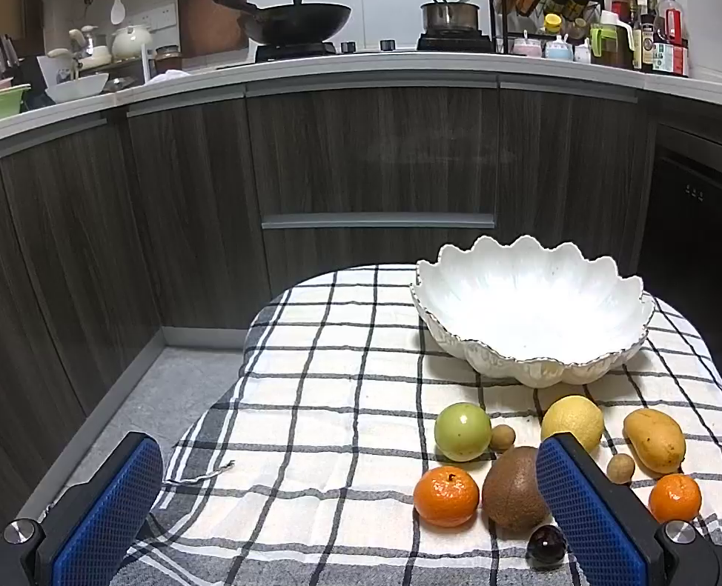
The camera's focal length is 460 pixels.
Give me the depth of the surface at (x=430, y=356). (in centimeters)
50.4 centimeters.
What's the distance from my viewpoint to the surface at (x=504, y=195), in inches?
41.3 inches.
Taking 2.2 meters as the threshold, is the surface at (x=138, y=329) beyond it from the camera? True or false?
False.
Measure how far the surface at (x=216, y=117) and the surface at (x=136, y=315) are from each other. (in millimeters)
602 millimeters.
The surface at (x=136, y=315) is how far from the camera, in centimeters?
120.5 centimeters.
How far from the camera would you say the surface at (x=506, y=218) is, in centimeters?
107.4 centimeters.
